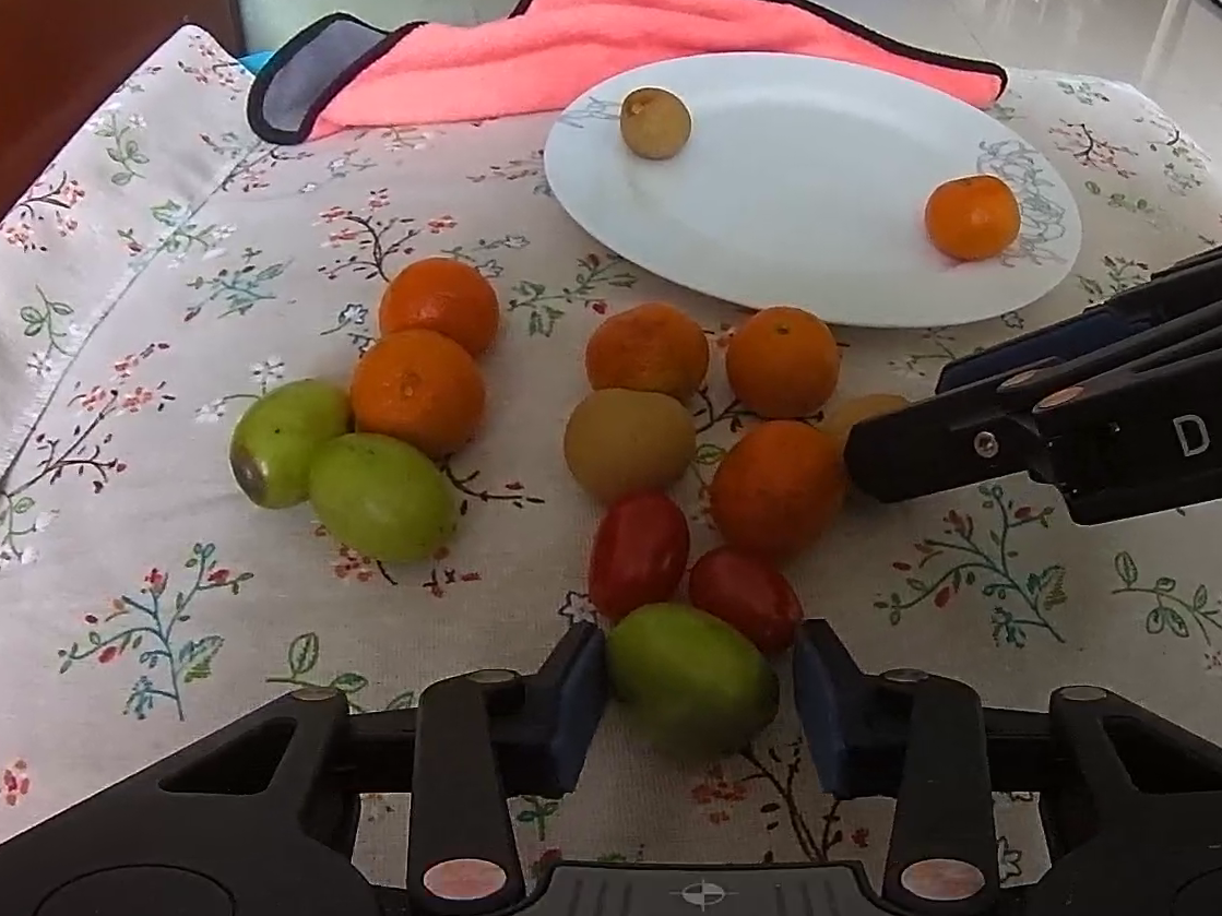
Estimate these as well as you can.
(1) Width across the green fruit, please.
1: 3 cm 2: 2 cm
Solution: 1
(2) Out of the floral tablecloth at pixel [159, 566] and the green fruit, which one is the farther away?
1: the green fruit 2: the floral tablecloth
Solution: 2
